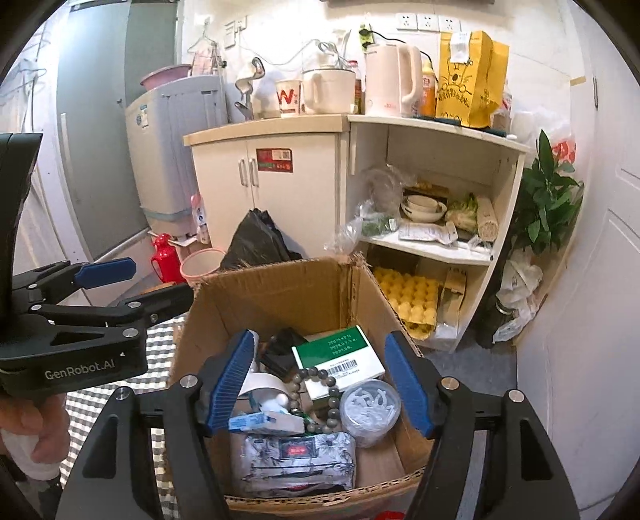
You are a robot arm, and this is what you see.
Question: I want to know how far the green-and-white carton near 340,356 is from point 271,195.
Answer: 66.5 cm

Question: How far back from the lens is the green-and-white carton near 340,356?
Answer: 28.0 cm

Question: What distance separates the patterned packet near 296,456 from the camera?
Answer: 19.7 cm

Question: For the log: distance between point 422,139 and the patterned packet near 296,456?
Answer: 102.3 cm

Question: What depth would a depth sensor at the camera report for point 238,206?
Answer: 91.6 cm

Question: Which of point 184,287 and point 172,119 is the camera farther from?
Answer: point 172,119

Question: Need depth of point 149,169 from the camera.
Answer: 93.8 cm

